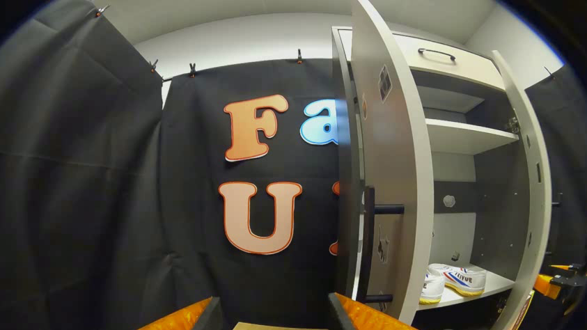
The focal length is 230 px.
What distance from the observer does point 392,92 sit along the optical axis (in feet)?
0.675

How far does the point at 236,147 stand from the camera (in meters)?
0.868

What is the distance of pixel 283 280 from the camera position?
29.14 inches

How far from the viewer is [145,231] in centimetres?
63.0

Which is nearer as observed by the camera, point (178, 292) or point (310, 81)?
point (178, 292)

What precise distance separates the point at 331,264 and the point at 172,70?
1.441 meters

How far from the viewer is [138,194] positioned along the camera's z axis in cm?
66.0

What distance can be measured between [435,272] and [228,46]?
1.506 m

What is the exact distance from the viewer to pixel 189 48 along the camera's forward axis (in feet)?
3.736

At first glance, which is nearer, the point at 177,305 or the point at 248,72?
the point at 177,305

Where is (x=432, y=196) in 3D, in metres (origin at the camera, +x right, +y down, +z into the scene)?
(0.111, 0.023, 0.151)

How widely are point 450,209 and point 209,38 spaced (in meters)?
1.598

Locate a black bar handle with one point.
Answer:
(369, 244)

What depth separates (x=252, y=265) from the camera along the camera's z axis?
760mm

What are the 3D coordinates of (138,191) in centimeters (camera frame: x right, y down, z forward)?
(-56.1, 8.7, 66.2)

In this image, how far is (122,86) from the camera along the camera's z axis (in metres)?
0.641

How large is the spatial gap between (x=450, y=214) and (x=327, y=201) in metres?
0.464

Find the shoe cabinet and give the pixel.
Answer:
[457,66]
